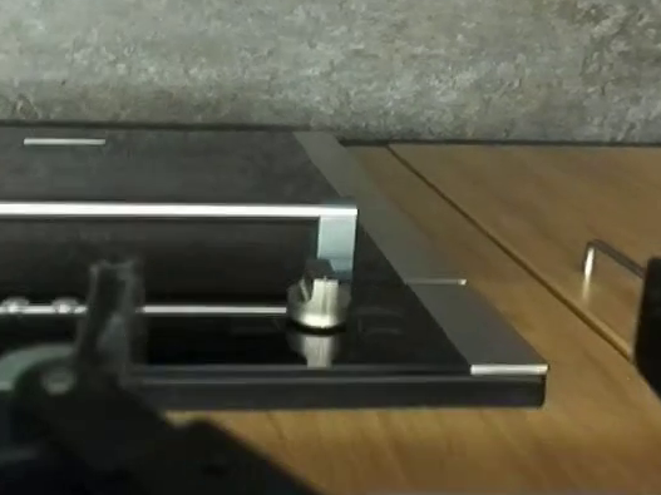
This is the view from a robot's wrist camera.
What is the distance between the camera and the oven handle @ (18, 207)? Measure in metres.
Roughly 0.603 metres.
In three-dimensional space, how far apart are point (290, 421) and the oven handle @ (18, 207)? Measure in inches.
Just about 9.7 inches.
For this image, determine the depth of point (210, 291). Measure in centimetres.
Close to 62.2 centimetres.
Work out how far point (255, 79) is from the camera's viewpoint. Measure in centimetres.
118.5 centimetres or so.
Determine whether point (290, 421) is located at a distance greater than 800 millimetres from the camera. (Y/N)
N
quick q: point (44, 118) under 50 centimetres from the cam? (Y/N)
N
